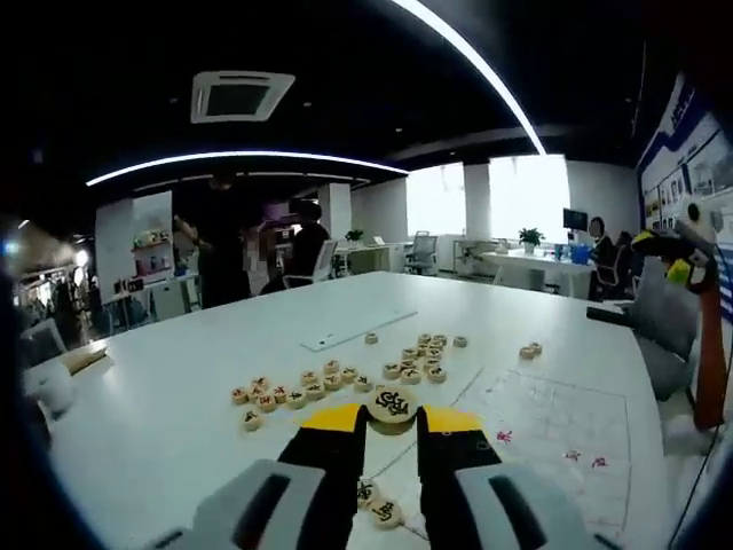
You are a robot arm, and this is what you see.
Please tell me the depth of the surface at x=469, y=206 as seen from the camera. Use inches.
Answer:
185.6 inches.
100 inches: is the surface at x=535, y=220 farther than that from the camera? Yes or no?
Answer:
Yes.
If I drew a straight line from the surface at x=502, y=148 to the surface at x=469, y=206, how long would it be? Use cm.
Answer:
151.6 centimetres.
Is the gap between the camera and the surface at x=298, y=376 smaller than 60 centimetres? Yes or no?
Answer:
Yes.
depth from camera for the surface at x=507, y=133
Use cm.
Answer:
298.0 centimetres.
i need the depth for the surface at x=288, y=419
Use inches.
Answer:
10.0 inches.
